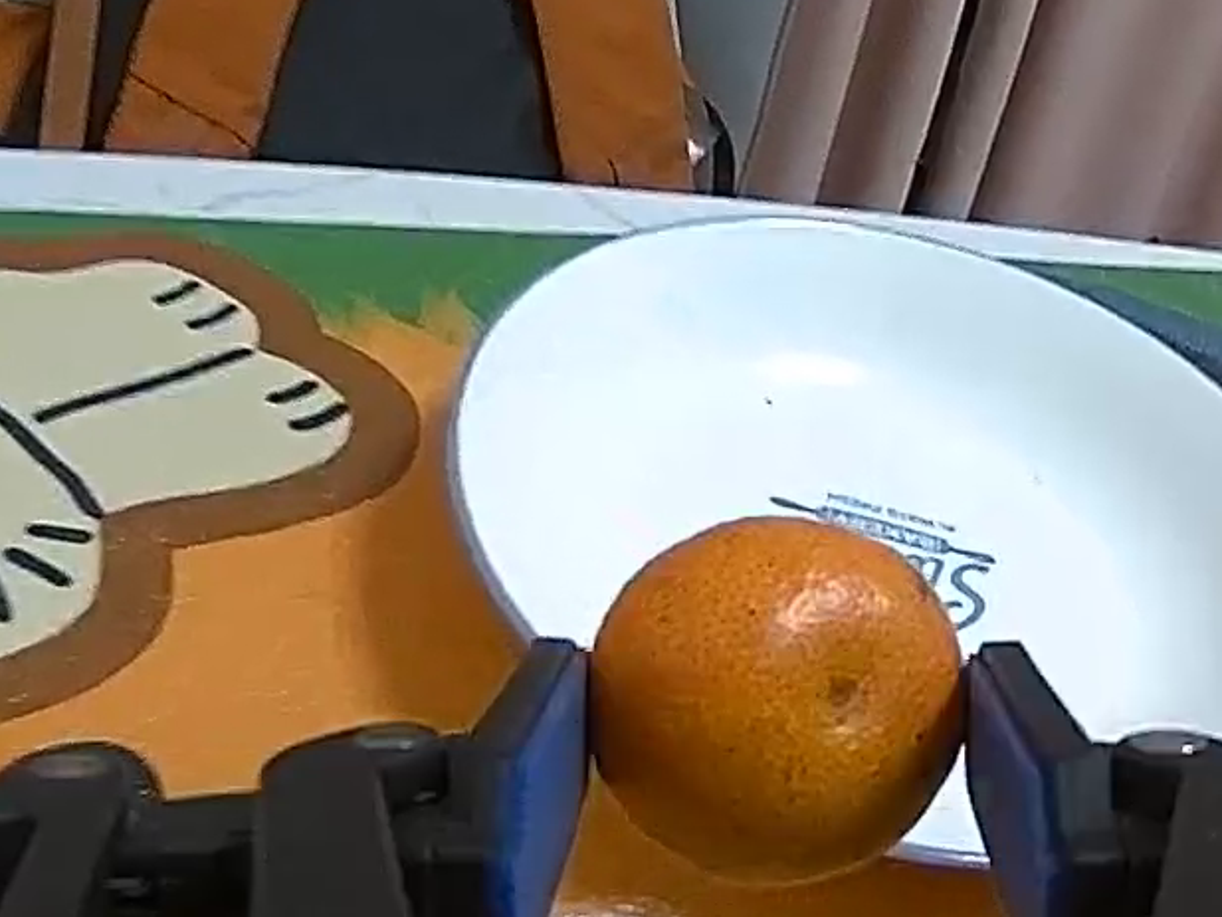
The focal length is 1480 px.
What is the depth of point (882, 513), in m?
0.360
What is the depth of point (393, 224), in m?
0.428
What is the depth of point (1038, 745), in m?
0.115
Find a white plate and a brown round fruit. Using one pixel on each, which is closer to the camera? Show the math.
White plate: at (1080, 492), depth ≈ 37.8 cm
Brown round fruit: at (773, 670), depth ≈ 12.7 cm
Compare the depths: 12.7 < 37.8
Closer to the camera: brown round fruit
